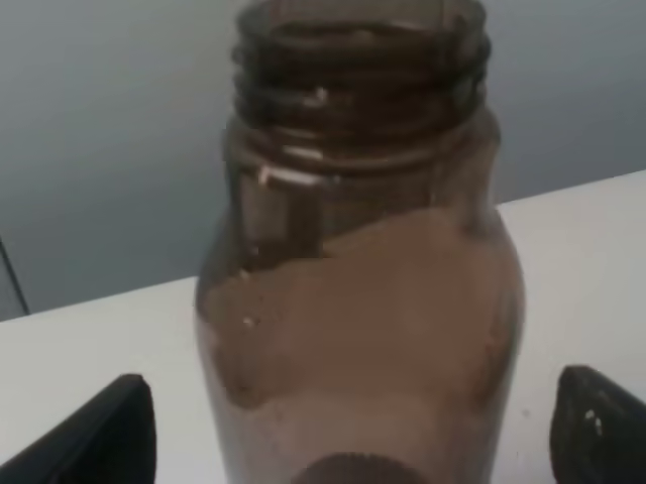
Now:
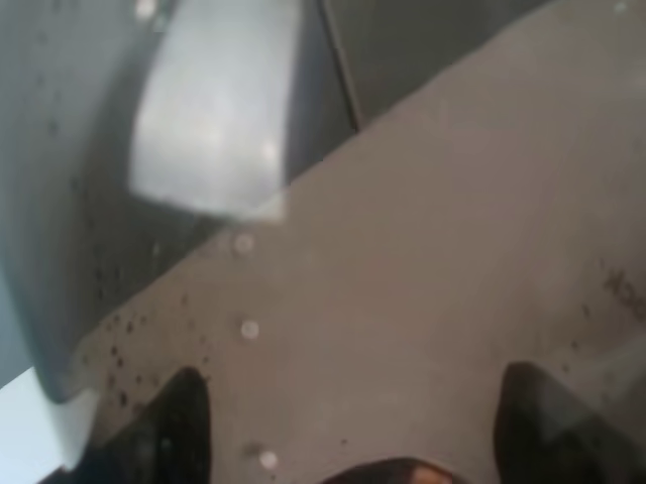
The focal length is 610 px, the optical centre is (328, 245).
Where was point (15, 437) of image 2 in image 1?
[113, 333]
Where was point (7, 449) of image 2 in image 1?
[104, 339]
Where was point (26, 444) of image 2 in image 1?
[121, 341]
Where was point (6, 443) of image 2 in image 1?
[104, 335]
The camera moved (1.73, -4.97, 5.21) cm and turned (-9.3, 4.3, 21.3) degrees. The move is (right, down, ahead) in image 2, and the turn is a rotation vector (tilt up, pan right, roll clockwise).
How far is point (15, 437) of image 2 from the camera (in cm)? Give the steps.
Match in image 1: (113, 333)
Lens distortion: small
Corrected for the turn = (113, 333) rotated by (9.3, -4.3, -21.3) degrees = (95, 317)
Disparity in y = 317 − 437 = -120 px
Pixels from centre = 317 − 245 = 72 px
Depth = (focal length × move down − pixels from centre × move ahead) ÷ disparity = (610 × (-4.97) − 72 × 5.21) ÷ (-120) = (-3031.7 − 375.12) ÷ (-120) = -3406.82 ÷ (-120) = 28.4 cm
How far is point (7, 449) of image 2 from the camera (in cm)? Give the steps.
Match in image 1: (104, 339)
Lens distortion: small
Corrected for the turn = (104, 339) rotated by (9.3, -4.3, -21.3) degrees = (89, 326)
Disparity in y = 326 − 449 = -123 px
Pixels from centre = 326 − 245 = 81 px
Depth = (focal length × move down − pixels from centre × move ahead) ÷ disparity = (610 × (-4.97) − 81 × 5.21) ÷ (-123) = (-3031.7 − 422.01) ÷ (-123) = -3453.71 ÷ (-123) = 28.1 cm
